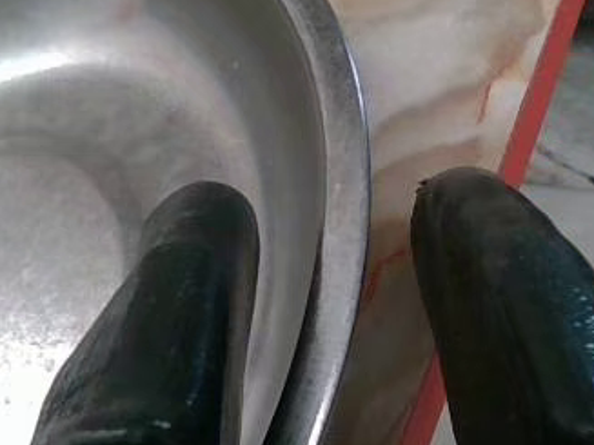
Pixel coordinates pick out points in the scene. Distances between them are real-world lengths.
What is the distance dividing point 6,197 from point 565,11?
0.425 ft

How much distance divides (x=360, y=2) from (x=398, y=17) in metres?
0.011

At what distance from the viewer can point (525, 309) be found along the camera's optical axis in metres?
0.067

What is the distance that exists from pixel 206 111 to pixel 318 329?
0.083 meters

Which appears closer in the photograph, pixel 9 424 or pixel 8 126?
pixel 9 424

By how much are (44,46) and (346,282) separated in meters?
0.127

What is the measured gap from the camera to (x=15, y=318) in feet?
0.480

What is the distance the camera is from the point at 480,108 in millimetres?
144

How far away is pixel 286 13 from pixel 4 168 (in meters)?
0.089

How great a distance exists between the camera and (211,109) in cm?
15.6

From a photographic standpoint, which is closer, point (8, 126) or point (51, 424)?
point (51, 424)

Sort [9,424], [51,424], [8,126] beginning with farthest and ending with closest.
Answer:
[8,126] → [9,424] → [51,424]

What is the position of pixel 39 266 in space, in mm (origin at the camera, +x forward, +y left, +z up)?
(153, 54, -9)

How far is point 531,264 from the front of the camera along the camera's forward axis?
0.071m

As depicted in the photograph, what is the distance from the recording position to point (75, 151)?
0.170 m

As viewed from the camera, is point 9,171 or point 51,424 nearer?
point 51,424

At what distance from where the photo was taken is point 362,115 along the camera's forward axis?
0.105 m

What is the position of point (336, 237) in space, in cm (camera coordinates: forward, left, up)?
(9.5, -0.5, -0.2)

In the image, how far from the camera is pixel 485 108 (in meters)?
0.144

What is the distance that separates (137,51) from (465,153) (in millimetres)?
81

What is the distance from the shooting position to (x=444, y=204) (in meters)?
0.090

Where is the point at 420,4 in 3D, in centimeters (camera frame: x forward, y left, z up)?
(16.4, -2.7, 4.8)

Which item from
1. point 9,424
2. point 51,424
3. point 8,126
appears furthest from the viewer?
point 8,126
